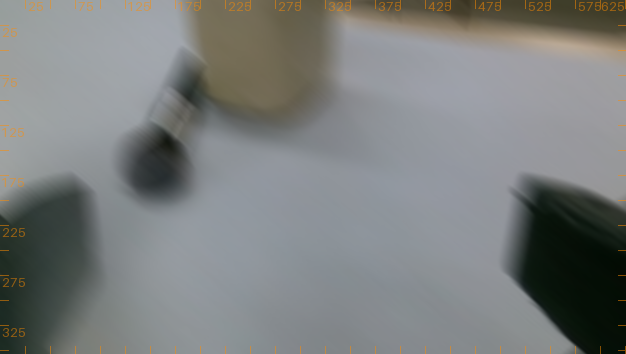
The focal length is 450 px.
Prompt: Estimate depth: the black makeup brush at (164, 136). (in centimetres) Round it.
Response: 25 cm

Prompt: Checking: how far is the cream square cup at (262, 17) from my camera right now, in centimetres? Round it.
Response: 25 cm

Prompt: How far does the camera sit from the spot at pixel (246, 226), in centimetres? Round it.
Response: 23 cm

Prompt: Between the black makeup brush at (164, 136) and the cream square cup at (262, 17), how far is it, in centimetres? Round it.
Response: 9 cm

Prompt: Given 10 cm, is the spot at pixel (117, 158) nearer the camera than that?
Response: nope

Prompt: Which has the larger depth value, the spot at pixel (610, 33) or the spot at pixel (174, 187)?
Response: the spot at pixel (610, 33)

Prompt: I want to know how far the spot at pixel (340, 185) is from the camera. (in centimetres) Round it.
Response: 25 cm

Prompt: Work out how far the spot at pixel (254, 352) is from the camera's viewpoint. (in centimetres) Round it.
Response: 17 cm

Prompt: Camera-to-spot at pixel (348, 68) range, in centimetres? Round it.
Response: 37 cm

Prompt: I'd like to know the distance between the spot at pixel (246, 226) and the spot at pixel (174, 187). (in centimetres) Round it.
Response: 5 cm

